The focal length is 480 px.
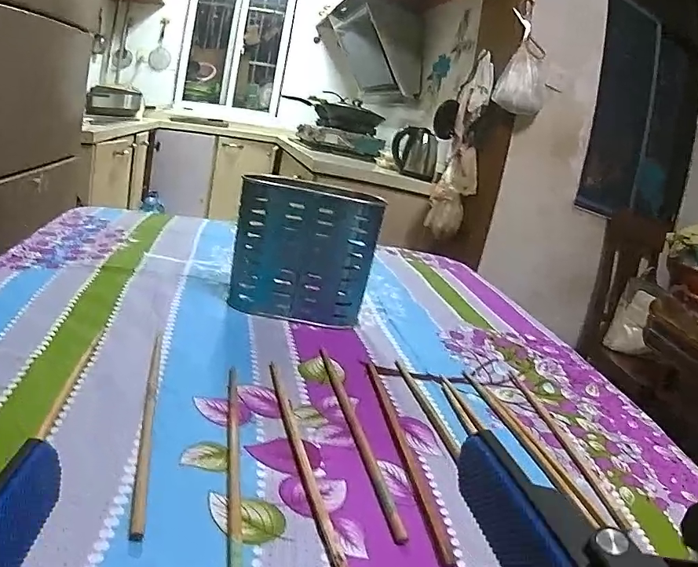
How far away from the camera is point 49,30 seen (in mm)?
790

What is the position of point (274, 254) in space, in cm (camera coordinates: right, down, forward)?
(-7.6, -3.0, 49.2)

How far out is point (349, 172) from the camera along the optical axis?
175.4cm

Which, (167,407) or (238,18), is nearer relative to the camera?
(167,407)

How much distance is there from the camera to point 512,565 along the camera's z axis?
0.277 feet

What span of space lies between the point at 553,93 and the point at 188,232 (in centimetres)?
139.2

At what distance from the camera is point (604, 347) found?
70.12 inches

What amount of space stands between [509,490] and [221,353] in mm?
351

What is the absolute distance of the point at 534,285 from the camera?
176.6cm

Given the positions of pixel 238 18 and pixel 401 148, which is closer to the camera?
pixel 401 148

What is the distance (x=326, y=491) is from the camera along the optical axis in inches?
11.02

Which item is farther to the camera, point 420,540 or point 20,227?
point 20,227

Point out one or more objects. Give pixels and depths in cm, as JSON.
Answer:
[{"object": "blue perforated utensil holder", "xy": [305, 250], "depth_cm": 49.2}]

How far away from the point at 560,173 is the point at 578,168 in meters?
0.095

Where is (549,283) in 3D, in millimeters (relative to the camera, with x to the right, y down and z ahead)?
(797, -10, 1786)

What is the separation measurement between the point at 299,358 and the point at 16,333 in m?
0.261

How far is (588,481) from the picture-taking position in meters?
0.343

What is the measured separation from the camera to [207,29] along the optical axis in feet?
10.405
